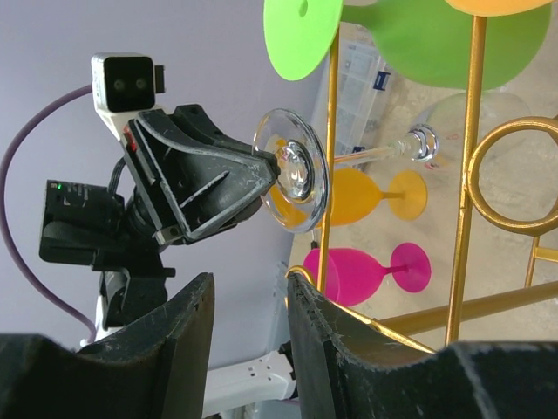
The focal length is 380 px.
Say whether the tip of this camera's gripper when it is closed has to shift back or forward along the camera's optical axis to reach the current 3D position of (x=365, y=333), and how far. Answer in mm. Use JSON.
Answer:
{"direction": "back", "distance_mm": 62}

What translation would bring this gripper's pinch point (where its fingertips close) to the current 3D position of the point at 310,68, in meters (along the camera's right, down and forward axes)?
(0.028, -0.102, 0.054)

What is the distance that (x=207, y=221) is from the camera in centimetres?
25.8

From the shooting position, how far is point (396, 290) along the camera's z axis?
0.60 metres

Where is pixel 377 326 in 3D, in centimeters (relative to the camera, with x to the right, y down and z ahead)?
(4.4, 5.3, 17.2)

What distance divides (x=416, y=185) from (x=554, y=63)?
211mm

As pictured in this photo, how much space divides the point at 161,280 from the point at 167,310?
277mm

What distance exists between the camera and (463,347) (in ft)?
0.11

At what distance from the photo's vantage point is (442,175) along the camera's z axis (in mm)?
528

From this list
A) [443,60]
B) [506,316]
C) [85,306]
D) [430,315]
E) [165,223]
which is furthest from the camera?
[85,306]

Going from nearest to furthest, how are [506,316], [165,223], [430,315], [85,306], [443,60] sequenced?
[430,315]
[443,60]
[165,223]
[506,316]
[85,306]

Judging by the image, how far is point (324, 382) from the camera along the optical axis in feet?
0.22

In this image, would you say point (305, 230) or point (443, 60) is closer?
point (305, 230)

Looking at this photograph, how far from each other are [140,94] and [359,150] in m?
0.41

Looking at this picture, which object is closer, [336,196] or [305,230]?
[305,230]

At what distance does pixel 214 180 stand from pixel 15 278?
613mm

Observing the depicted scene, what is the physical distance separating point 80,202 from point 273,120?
18.5 cm

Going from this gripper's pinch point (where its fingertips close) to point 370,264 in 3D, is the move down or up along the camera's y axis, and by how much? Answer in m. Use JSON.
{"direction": "down", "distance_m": 0.044}

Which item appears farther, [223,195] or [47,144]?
[47,144]

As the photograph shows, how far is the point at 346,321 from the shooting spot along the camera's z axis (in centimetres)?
9.3

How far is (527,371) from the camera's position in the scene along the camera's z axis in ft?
0.11

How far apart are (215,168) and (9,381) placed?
221mm

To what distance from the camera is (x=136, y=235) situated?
1.083ft

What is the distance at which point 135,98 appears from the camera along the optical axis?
0.953 feet

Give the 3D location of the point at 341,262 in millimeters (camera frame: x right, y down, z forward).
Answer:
(77, 66, 477)

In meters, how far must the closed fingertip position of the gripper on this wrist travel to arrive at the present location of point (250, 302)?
0.81

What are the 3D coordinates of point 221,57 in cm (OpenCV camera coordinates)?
(-10.5, -27.3, 67.5)
